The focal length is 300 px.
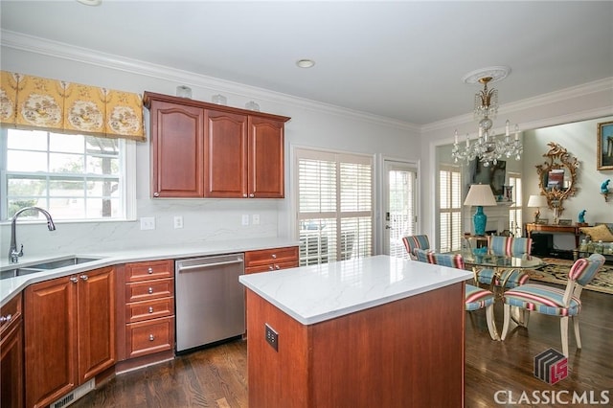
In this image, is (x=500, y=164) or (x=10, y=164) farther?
(x=500, y=164)

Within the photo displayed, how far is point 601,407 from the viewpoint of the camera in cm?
193

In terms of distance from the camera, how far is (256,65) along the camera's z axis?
290 centimetres

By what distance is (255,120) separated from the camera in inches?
125

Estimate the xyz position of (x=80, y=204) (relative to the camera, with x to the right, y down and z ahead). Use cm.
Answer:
(-201, 0, 270)

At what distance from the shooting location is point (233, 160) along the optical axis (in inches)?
120

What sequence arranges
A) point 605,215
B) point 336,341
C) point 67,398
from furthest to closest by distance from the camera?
point 605,215 → point 67,398 → point 336,341

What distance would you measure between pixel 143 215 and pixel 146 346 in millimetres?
1162

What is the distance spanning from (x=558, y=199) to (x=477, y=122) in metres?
4.86

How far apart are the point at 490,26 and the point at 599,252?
5.81 metres

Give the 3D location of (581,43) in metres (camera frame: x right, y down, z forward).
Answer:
(2.28, -1.33, 2.51)

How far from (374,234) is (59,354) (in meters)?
3.74

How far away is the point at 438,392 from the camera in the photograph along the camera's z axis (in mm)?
1670

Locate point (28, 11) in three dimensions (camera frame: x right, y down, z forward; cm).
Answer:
(-192, -133, 209)

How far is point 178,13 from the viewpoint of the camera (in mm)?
2115

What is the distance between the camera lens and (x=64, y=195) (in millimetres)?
2625

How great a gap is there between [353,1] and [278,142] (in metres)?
1.62

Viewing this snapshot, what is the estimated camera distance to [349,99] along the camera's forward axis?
3863 millimetres

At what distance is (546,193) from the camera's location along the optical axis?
760cm

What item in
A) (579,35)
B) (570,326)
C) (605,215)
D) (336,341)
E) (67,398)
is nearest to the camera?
(336,341)

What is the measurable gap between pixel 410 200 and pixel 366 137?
139 centimetres

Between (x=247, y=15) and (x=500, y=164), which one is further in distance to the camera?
(x=500, y=164)

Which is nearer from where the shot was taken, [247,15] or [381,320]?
[381,320]
